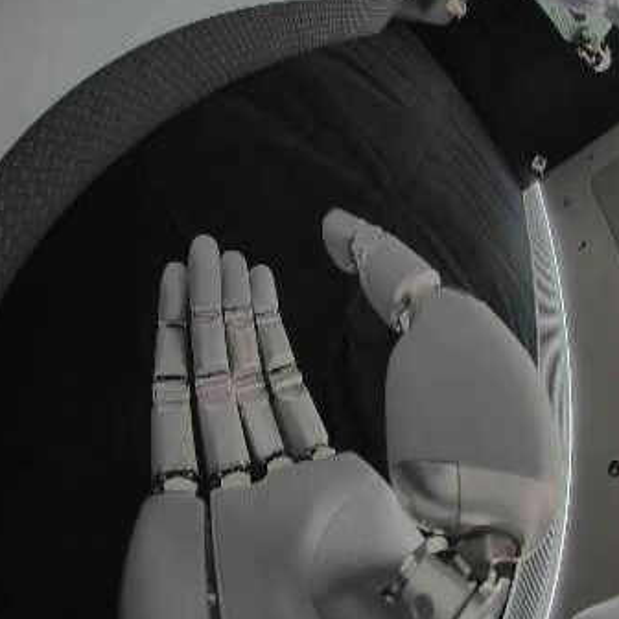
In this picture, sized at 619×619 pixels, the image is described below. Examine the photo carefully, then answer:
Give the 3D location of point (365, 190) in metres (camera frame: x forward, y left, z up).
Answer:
(0.898, -0.210, 0.367)

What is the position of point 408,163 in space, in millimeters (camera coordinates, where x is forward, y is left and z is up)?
(1103, -483, 595)

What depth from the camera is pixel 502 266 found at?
135.2 centimetres

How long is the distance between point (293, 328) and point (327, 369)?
118 millimetres

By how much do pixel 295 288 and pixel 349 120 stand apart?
0.739 m

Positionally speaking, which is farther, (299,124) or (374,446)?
(299,124)

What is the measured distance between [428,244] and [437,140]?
83.9 cm

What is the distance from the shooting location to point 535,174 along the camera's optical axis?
212.4cm

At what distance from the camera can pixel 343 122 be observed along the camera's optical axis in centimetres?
96.0

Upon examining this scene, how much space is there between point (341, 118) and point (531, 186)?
2974mm

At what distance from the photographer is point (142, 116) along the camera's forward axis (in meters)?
0.185

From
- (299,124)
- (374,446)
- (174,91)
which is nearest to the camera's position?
(174,91)

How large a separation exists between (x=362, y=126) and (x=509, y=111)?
8.228 feet

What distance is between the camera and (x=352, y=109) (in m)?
1.023

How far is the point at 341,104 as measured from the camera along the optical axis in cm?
99.7

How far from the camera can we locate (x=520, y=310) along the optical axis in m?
1.354

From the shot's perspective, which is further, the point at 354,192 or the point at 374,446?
the point at 354,192

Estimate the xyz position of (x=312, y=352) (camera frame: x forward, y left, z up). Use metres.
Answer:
(0.621, -0.007, -0.087)

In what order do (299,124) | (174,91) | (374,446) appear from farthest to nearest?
(299,124) → (374,446) → (174,91)

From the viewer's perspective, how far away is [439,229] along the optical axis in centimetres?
107.0

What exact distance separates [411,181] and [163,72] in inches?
45.00

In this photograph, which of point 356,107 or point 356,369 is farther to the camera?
point 356,107

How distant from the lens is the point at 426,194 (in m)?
1.103
